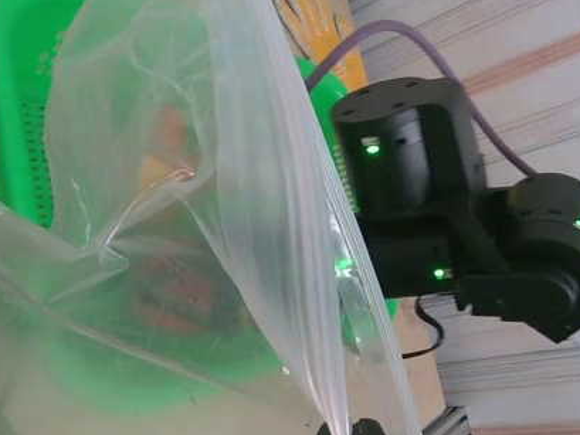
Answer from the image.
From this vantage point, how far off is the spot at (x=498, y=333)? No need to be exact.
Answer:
0.79 meters.
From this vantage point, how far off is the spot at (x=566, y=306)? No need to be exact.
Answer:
0.26 meters.
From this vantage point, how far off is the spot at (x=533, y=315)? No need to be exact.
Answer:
0.28 meters.
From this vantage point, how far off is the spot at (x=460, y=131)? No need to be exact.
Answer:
0.27 meters.
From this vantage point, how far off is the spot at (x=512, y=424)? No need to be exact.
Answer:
0.78 meters.
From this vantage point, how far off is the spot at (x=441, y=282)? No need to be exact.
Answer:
0.30 meters.
